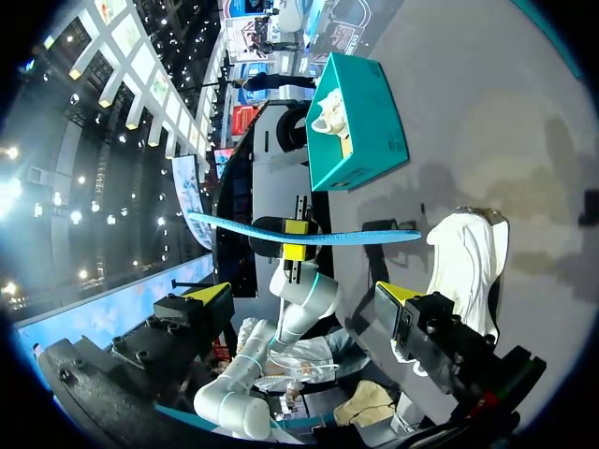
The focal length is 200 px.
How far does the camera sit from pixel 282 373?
3.527ft

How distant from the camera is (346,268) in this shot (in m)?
0.793

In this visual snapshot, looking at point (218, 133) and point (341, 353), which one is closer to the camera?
point (341, 353)

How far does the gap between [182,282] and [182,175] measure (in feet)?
12.161

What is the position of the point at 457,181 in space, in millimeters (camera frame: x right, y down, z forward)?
(254, -57, 254)

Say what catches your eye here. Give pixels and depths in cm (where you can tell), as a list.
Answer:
- shoe (468, 258): 16.2 cm
- insole (329, 239)

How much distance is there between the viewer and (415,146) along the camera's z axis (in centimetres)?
35.0

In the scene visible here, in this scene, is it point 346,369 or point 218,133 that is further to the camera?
point 218,133

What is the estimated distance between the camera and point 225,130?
20.704ft

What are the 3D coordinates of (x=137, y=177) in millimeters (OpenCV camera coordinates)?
(-5003, -1144, 4308)

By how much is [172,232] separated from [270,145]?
5.330 m

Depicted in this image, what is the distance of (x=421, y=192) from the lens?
351 millimetres

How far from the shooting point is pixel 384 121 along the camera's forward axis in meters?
0.369

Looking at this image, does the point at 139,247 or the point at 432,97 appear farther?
the point at 139,247

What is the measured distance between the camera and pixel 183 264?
19.263 feet

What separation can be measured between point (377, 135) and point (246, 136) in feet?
8.597

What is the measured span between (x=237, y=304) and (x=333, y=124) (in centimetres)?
265.8

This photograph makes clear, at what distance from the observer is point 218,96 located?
6.284 meters
